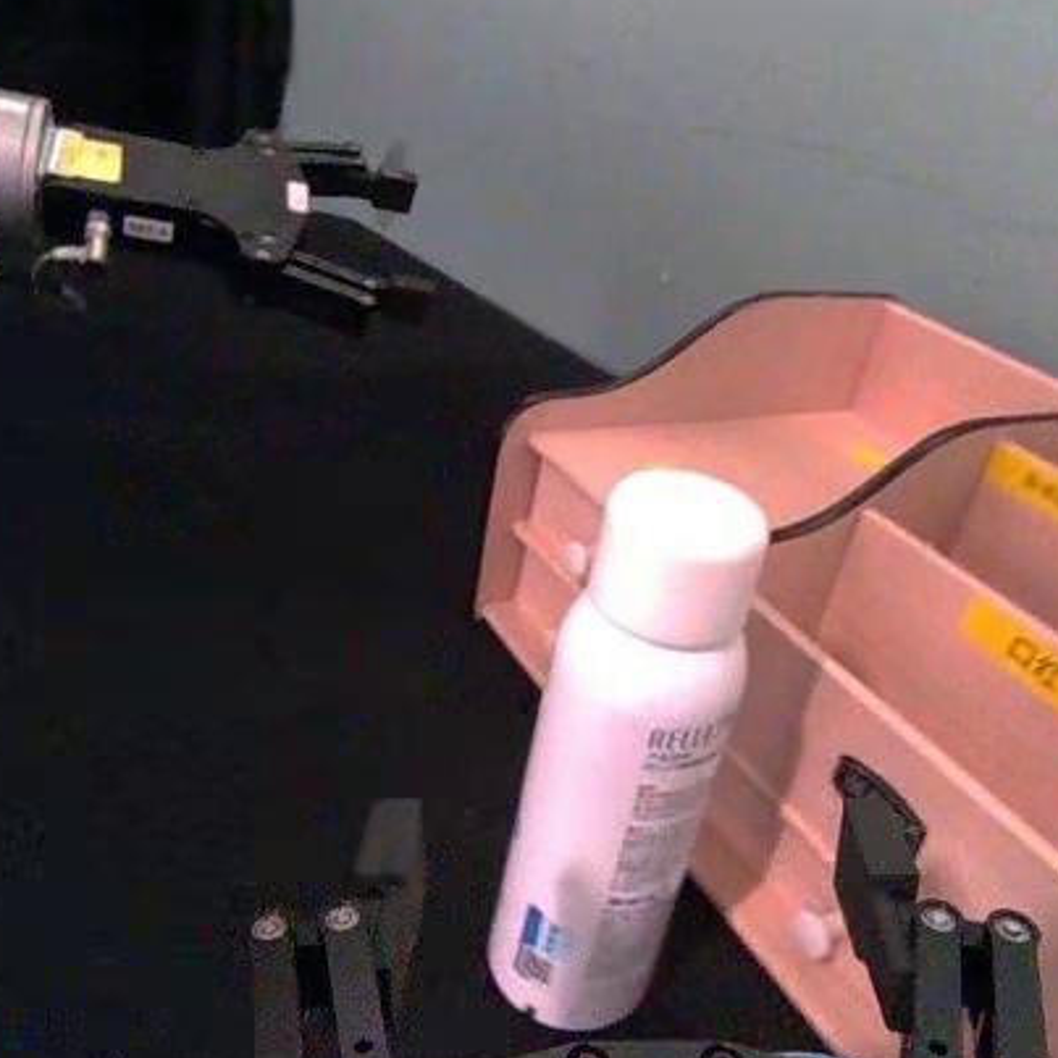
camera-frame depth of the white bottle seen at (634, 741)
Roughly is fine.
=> 0.22 m.
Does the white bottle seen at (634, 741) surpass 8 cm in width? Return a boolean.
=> false
